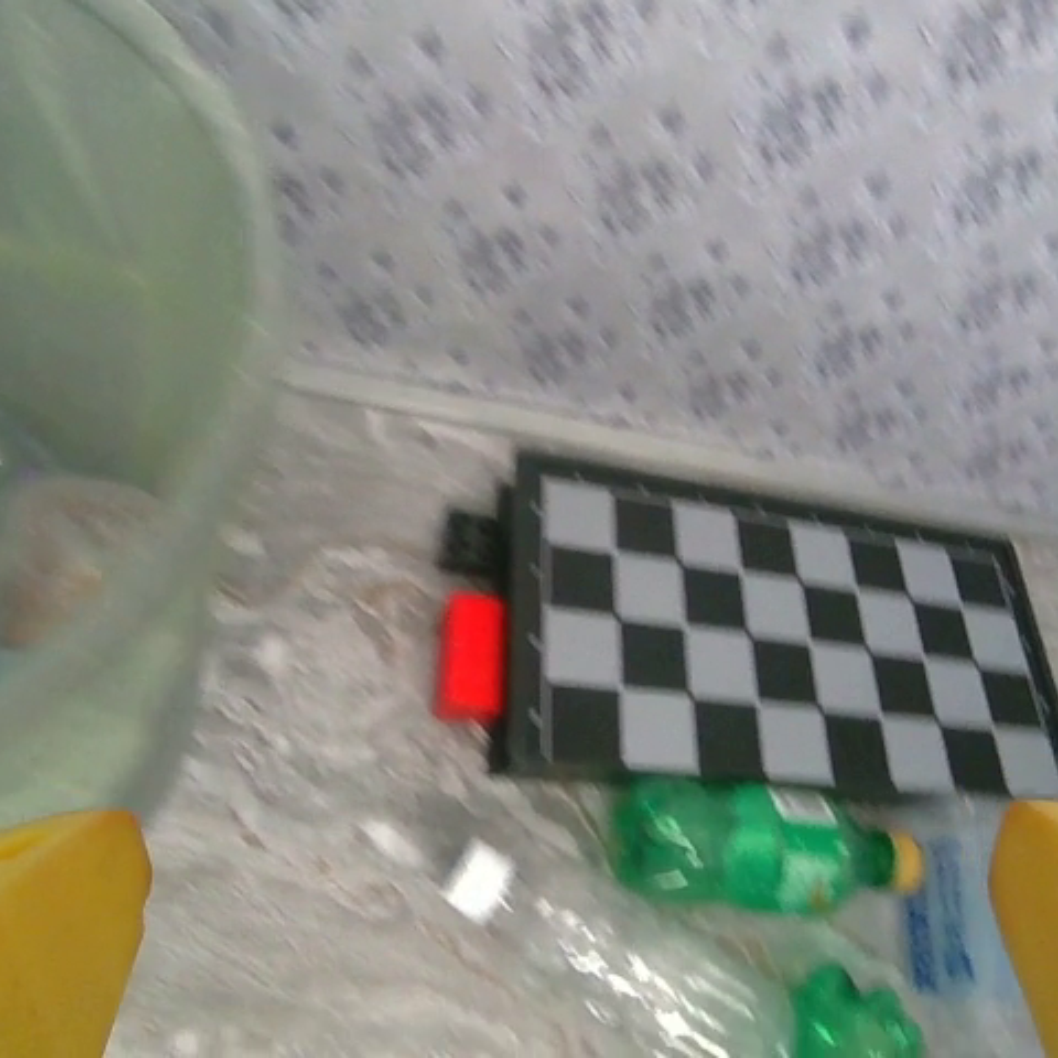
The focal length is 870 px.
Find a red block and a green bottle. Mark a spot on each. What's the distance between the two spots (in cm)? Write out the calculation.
Red block: pixel (472, 655), depth: about 43.8 cm
Green bottle: pixel (763, 843), depth: about 40.9 cm
Difference across the image: about 16.4 cm
Depth difference = 43.8 - 40.9 = 2.9 cm
Straight-line distance = sqrt(difference across the image^2 + depth difference^2) = sqrt(16.4^2 + 2.9^2) = 16.7 cm
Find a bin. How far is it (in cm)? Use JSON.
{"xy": [36, 441], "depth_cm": 38.1}
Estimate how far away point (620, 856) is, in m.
0.42
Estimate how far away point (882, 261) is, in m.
0.48
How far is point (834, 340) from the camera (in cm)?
53.9
